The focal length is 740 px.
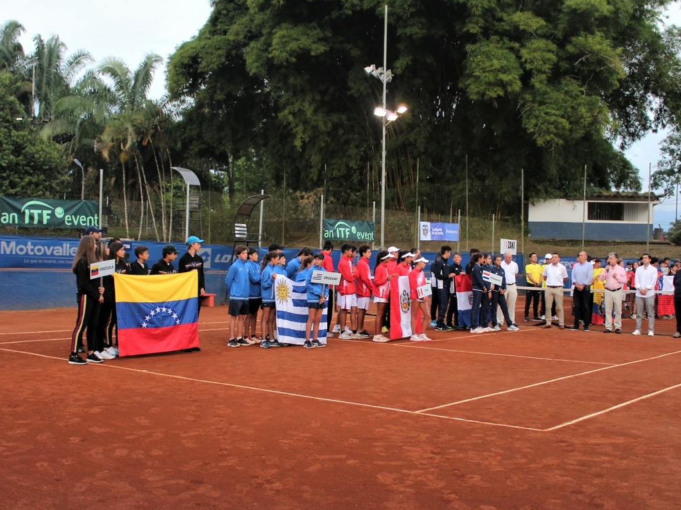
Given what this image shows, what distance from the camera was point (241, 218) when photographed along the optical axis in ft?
78.7

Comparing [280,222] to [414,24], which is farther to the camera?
[414,24]

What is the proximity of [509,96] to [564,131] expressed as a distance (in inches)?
129

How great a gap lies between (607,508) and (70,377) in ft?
22.3

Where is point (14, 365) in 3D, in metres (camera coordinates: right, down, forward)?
(-4.45, 1.51, 10.13)

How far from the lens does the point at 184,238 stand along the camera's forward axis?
77.7 ft

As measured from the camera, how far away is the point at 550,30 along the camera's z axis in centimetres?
3344

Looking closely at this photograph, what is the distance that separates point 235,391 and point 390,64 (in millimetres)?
30227

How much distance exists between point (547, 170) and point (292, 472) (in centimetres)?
3273

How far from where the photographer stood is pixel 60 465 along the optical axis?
5505 millimetres

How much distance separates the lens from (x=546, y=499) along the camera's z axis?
495 centimetres

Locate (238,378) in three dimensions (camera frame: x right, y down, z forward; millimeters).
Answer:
(-1309, 1583, 9516)

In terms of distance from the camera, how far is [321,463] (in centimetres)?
570

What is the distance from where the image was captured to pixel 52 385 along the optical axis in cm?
869

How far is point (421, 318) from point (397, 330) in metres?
0.71

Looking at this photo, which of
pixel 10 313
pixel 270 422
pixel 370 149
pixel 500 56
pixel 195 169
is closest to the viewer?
pixel 270 422

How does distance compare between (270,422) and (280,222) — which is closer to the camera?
(270,422)

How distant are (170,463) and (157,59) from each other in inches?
1590

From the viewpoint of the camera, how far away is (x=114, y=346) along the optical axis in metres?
11.6

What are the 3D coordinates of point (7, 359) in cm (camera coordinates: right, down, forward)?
(-479, 151, 1067)

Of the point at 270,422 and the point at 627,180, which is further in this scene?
the point at 627,180

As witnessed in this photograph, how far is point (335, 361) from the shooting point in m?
11.3

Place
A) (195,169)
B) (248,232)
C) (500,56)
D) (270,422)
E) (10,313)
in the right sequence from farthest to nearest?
(195,169) → (500,56) → (248,232) → (10,313) → (270,422)
